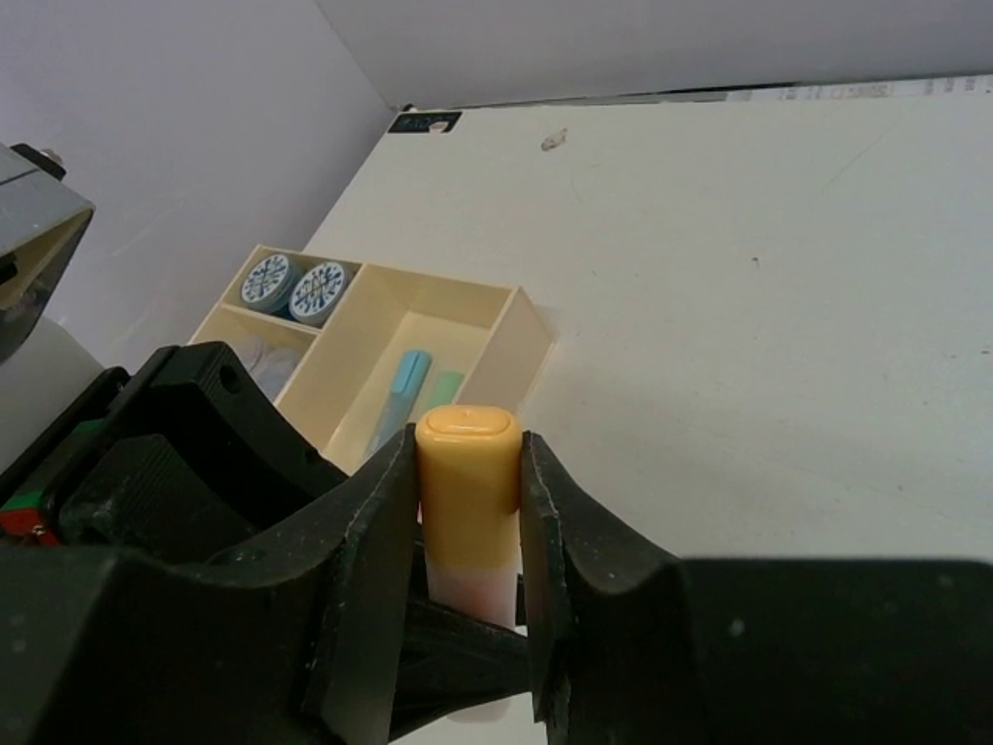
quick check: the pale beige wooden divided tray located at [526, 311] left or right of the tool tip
right
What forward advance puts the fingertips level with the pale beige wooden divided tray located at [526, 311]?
around 240 mm
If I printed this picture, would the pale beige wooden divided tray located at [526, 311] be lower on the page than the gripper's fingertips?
no
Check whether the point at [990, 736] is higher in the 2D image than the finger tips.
no
